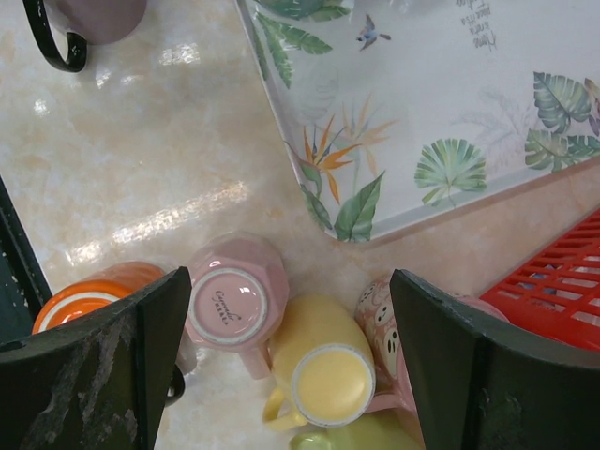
(1) If this photo were flipped vertically, which side would the leaf-patterned tray at x=417, y=108 be on, left or right?
a) left
b) right
Solution: b
(2) Suppose the arm on whichever side of the frame is closer handles the leaf-patterned tray at x=417, y=108. Is that the left-side arm?
a) yes
b) no
Solution: b
